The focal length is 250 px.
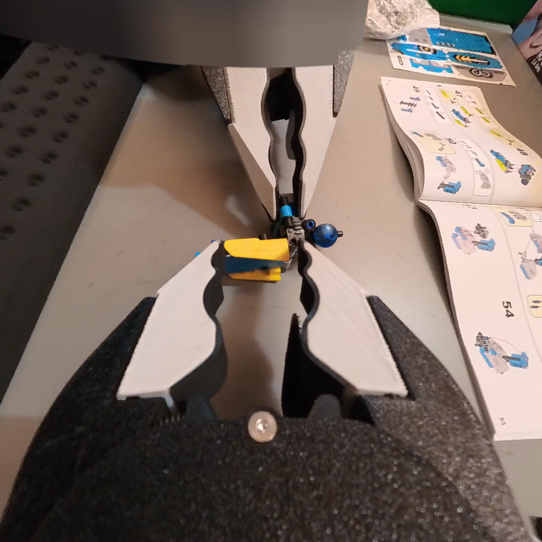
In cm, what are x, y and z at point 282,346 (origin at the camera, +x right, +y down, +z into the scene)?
(0.7, 5.1, 16.6)

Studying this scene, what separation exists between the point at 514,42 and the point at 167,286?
610 mm

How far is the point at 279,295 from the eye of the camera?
180 mm

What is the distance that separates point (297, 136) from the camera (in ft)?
0.508

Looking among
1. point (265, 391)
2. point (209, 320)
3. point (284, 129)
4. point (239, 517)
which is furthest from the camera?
point (284, 129)

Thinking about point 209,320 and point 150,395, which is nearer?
point 150,395

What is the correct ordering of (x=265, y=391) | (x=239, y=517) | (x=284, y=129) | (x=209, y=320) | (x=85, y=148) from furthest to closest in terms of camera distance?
(x=284, y=129) → (x=85, y=148) → (x=265, y=391) → (x=209, y=320) → (x=239, y=517)

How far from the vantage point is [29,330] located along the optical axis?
0.483 ft

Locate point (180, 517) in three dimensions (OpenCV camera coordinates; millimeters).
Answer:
(-15, 40, 40)

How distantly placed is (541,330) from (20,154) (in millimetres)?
405

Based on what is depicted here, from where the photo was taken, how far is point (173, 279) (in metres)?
0.100

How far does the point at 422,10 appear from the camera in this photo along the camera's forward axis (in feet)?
0.984

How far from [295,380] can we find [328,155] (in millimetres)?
204

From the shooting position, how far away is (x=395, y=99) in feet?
0.928

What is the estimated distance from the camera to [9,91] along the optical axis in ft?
0.636

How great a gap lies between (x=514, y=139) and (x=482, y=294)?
19.6 cm

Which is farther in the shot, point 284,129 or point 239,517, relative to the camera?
point 284,129

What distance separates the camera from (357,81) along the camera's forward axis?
0.296 m

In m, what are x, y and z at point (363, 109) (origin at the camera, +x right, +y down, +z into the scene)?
(0.102, -0.179, 0.276)

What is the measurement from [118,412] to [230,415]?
0.342 feet

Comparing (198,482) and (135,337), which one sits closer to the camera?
(198,482)

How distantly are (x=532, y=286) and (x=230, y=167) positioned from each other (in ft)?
0.869

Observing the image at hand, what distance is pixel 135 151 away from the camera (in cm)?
21.3
